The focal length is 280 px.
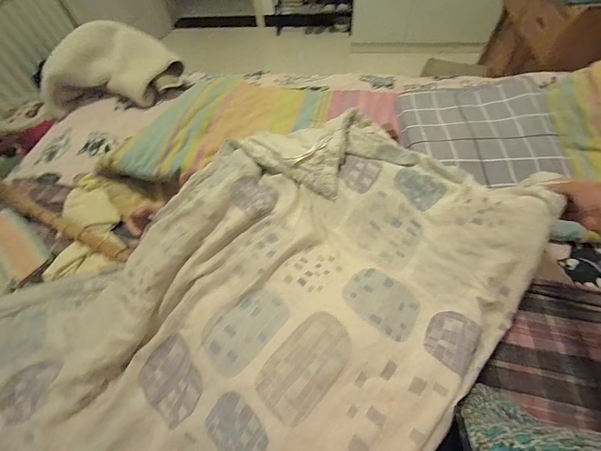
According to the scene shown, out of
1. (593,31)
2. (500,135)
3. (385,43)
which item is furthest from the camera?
(385,43)

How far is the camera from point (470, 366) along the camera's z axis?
1.417 feet

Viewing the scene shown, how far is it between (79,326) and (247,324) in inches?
14.56

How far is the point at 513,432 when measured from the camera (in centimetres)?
25.7

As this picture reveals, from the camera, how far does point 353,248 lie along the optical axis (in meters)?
0.609

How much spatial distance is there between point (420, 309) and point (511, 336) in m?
0.204

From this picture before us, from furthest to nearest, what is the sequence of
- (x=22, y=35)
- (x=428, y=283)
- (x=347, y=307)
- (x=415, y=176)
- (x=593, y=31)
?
(x=22, y=35) > (x=593, y=31) > (x=415, y=176) > (x=428, y=283) > (x=347, y=307)

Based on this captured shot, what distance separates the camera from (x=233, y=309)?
52.6cm

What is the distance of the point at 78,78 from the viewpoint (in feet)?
3.318

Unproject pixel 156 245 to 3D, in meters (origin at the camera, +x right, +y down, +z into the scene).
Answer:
(-0.293, 0.040, 0.560)

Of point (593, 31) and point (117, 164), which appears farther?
point (593, 31)

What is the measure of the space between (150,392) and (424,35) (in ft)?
8.845

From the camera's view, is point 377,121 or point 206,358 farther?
point 377,121

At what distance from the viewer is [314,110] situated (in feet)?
2.913

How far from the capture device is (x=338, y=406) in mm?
394

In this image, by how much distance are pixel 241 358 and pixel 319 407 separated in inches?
5.93

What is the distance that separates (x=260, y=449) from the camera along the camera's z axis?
384mm

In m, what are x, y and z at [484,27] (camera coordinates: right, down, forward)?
(1.294, -1.390, 1.934)

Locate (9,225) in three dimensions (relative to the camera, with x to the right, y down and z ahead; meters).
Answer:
(-0.793, 0.000, 0.750)

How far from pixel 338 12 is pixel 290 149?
7.197ft

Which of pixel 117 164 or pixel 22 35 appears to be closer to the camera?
pixel 117 164

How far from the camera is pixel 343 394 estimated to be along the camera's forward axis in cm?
40.2

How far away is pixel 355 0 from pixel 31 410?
2.693 m
